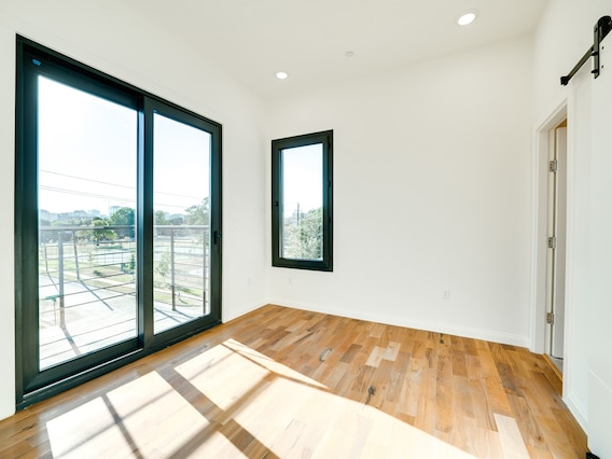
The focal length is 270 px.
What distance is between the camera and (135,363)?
229 centimetres

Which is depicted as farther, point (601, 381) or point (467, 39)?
point (467, 39)

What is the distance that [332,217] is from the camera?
3.59m

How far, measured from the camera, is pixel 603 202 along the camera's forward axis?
1360 millimetres

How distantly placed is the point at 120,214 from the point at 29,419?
146 cm

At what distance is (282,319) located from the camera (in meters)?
3.42

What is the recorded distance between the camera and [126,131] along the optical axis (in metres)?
2.36

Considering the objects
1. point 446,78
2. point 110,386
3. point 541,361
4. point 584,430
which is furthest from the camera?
point 446,78

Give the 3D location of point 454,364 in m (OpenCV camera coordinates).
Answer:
(1.25, 1.14, 2.33)

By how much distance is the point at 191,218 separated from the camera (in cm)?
292

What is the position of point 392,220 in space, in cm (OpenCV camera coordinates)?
(102, -11, 323)

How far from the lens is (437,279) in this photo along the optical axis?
3031 mm

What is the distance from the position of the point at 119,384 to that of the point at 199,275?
50.3 inches

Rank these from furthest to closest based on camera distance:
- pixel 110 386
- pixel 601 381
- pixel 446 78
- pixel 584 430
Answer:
1. pixel 446 78
2. pixel 110 386
3. pixel 584 430
4. pixel 601 381

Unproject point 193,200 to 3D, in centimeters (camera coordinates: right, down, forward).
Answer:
(-124, -31, 294)

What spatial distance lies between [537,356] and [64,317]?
396cm

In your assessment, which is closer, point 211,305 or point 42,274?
point 42,274

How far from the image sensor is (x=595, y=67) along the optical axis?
1439mm

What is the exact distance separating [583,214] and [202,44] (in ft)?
11.4

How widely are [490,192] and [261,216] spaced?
9.24ft

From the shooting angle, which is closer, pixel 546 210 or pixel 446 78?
pixel 546 210

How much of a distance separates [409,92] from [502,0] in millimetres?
1037

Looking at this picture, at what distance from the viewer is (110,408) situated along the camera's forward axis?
5.61ft
